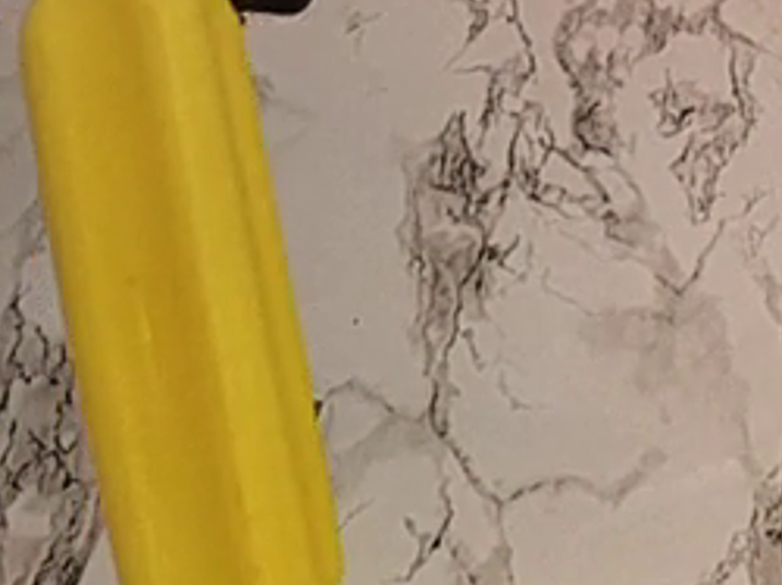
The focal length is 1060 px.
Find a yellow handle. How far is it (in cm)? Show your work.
Pixel: (142, 98)
Opposite edges: (94, 454), (311, 410)
Size in pixels = sqrt((311 - 94)^2 + (454 - 410)^2) = 221 px
Physical size ≈ 1.7 cm
Depth = focal length * physical size / size in pixels = 1060 * 1.7 / 221 = 8.2 cm
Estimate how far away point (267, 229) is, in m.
0.081
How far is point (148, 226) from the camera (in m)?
0.077
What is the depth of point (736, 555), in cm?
29.6
